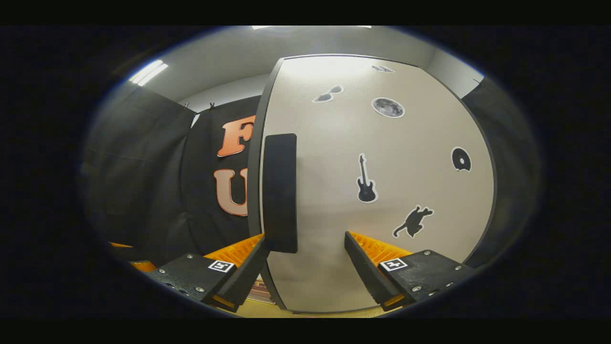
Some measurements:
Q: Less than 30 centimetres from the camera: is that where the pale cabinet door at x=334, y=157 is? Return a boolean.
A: True
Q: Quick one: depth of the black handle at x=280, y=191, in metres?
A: 0.135 metres or so.
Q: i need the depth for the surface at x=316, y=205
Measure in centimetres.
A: The depth is 16.1 centimetres.
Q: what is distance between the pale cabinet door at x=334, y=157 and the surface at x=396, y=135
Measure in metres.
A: They're about 0.092 metres apart.
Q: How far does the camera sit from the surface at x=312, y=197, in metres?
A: Roughly 0.163 metres.
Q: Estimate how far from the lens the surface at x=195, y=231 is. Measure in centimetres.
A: Around 71.5 centimetres.
